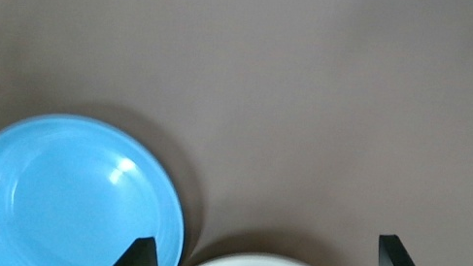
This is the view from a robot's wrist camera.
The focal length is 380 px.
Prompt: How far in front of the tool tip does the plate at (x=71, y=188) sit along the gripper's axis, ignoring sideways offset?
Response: Around 6.7 in.

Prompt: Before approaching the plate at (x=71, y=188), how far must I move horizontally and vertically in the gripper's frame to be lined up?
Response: 7.3 in to the left, 1.4 in down.

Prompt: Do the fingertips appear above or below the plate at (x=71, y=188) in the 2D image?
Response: Below.

